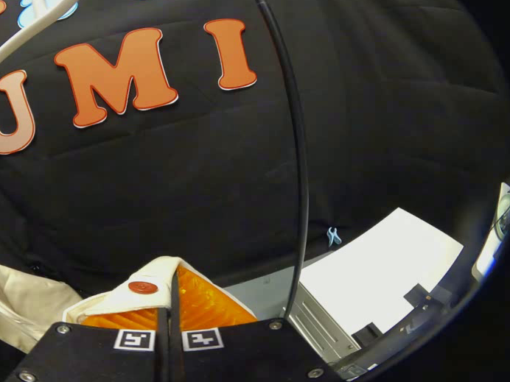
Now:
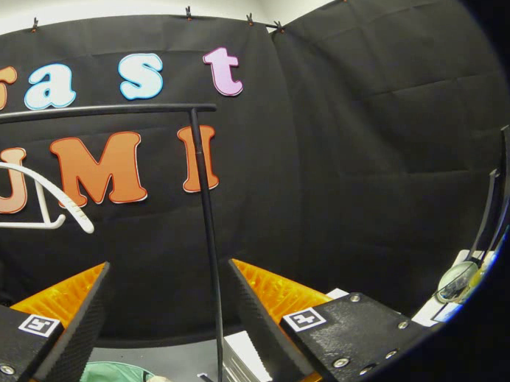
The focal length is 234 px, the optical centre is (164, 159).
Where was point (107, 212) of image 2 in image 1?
[133, 123]
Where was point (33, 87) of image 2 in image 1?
[26, 9]
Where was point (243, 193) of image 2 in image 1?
[285, 96]
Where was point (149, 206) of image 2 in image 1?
[181, 111]
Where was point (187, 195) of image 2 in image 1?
[224, 94]
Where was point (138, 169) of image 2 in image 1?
[163, 67]
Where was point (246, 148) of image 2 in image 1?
[281, 47]
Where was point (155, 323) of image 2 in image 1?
[201, 258]
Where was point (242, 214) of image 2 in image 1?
[286, 120]
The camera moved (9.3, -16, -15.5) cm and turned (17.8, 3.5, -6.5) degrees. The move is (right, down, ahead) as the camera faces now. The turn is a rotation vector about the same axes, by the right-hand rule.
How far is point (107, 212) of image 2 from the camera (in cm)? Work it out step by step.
Same point in image 1: (133, 123)
Lens distortion: too large to triangulate
Depth by eye ≈ 100.1 cm
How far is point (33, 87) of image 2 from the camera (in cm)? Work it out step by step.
Same point in image 1: (26, 9)
Lens distortion: too large to triangulate
Depth by eye ≈ 96.3 cm
